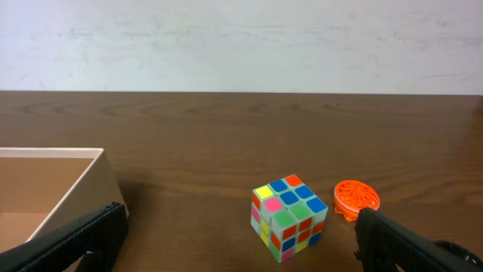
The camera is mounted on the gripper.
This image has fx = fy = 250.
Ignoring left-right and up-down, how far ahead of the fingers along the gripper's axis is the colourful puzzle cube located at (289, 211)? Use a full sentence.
The approach-axis offset between the TCP and the colourful puzzle cube located at (289, 211) is 11.1 centimetres.

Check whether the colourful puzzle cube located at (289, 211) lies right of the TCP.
yes

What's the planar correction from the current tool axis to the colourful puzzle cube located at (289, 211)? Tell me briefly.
Go 4.7 centimetres right and 9.2 centimetres down.

